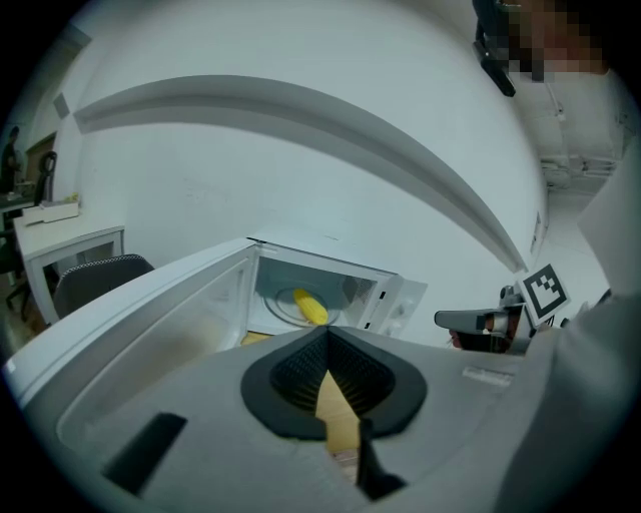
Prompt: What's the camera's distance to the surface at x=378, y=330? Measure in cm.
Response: Its depth is about 36.9 cm.

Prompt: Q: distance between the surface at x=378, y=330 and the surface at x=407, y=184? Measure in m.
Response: ~0.700 m

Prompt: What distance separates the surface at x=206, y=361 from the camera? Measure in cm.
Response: I'd say 5.6 cm.

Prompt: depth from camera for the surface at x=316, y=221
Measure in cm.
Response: I'd estimate 65.8 cm.

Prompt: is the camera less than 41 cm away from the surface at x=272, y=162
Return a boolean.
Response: false

